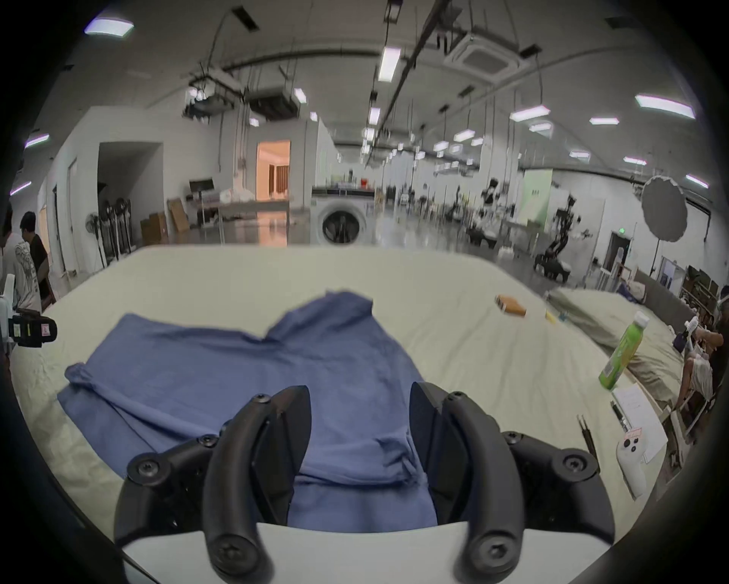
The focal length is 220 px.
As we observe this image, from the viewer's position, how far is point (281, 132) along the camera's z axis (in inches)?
201.52

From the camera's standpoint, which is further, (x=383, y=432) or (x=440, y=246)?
(x=440, y=246)

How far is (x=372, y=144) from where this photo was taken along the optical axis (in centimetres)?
668.1

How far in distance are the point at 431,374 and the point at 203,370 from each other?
14.19 inches

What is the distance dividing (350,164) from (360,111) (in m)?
2.27

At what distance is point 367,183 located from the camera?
6.205 ft

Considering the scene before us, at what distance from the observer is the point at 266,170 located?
5.72 metres

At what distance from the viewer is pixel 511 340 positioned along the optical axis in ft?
1.31

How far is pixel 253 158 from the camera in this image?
17.605ft

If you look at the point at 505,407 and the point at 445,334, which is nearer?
the point at 505,407

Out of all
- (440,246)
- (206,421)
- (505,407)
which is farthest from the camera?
(440,246)

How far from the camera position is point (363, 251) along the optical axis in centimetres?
89.2

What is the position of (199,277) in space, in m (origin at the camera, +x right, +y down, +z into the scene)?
(-0.528, -0.049, 0.559)

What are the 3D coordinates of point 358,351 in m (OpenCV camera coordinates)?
(-0.009, 0.096, 0.343)

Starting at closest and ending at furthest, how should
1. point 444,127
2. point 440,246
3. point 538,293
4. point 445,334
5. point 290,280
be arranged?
point 445,334 < point 290,280 < point 538,293 < point 440,246 < point 444,127

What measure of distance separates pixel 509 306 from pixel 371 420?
502mm

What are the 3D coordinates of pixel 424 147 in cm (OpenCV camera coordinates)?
(220.6, -536.6, 665.4)

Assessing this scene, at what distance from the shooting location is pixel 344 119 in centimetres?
630.4

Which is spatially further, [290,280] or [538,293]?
[538,293]

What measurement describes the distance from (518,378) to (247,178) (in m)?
7.69

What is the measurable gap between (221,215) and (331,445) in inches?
90.78

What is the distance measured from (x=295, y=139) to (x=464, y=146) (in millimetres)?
6090

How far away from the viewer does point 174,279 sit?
53.0 cm
